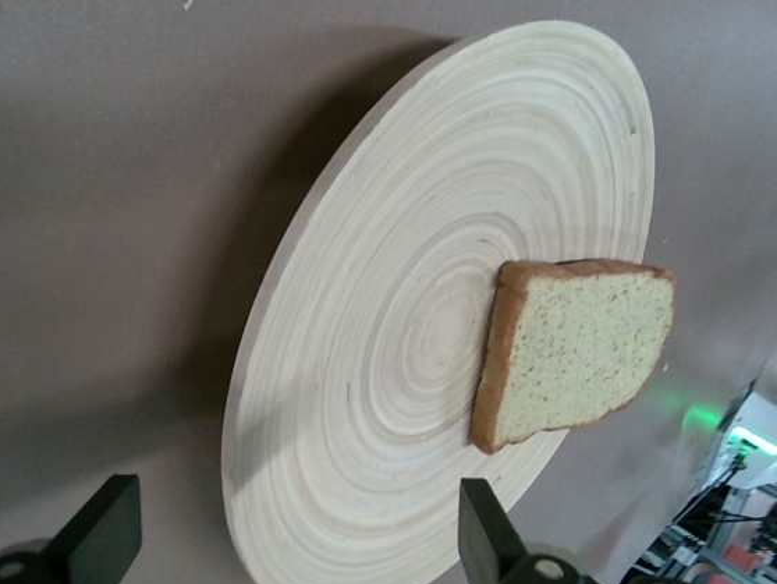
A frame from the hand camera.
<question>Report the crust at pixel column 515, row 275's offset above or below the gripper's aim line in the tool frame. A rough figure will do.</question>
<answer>Up by 6 centimetres</answer>
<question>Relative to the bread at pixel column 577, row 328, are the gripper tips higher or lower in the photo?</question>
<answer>Lower</answer>
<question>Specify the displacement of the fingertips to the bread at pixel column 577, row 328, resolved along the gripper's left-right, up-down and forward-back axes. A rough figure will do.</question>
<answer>Right by 15 centimetres, up by 2 centimetres, forward by 15 centimetres</answer>
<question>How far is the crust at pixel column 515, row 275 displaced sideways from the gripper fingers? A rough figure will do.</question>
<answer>Right by 11 centimetres</answer>
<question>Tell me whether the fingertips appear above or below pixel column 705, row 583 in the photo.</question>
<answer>Above</answer>
